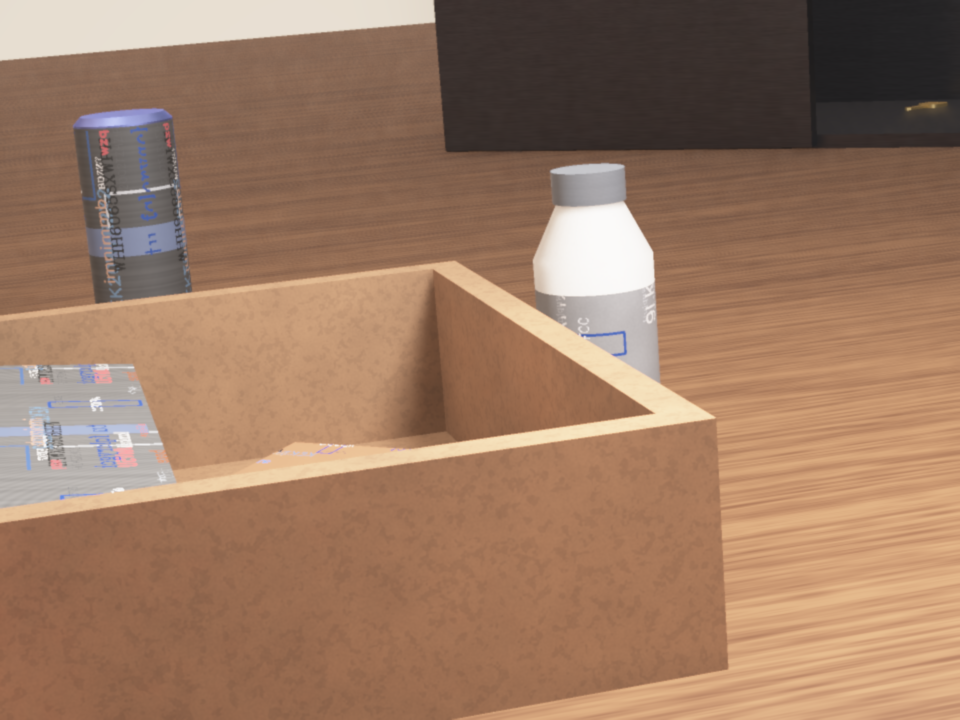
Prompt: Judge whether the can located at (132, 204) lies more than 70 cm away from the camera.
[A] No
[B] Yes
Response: B

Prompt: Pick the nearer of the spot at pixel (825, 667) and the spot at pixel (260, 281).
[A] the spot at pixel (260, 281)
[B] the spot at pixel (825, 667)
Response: B

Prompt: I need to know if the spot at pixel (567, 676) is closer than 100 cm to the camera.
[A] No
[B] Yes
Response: B

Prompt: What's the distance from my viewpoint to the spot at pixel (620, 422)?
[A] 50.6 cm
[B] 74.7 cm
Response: A

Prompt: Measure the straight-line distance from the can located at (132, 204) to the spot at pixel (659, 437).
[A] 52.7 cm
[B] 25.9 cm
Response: A

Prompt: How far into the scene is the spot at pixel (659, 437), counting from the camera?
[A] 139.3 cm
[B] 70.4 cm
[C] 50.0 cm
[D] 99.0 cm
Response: C

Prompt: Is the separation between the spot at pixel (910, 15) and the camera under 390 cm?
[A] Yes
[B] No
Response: A

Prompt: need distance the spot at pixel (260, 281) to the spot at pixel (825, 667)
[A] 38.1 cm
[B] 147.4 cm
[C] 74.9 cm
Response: C

